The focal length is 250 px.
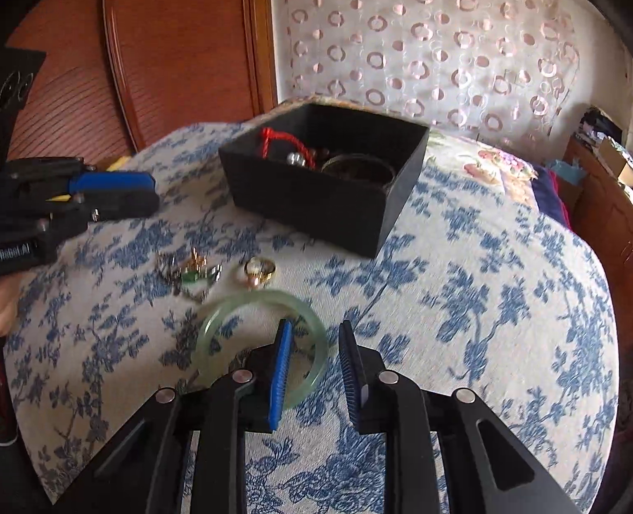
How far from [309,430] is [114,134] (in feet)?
3.320

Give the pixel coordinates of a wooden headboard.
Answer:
(171, 61)

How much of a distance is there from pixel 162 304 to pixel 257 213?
0.100 meters

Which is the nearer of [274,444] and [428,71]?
[274,444]

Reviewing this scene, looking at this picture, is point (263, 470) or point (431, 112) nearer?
point (263, 470)

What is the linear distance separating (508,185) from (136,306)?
112.4cm

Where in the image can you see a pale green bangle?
(262, 346)

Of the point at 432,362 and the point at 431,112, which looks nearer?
the point at 432,362

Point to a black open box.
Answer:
(316, 202)

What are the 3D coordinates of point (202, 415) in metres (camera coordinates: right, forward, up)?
(-0.035, 0.062, -0.049)

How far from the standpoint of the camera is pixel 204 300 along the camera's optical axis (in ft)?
0.489

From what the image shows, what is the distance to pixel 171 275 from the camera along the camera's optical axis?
163 millimetres

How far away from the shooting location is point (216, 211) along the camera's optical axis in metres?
0.207

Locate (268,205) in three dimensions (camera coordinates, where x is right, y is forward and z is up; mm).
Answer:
(-35, 182, 38)

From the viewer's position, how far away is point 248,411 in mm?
64

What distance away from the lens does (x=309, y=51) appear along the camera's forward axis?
1600 millimetres

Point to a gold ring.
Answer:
(259,270)

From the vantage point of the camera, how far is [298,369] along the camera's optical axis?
0.121m

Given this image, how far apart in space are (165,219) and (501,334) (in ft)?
0.927

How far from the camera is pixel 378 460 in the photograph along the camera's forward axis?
8.7 cm

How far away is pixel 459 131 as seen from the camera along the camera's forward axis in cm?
156.1
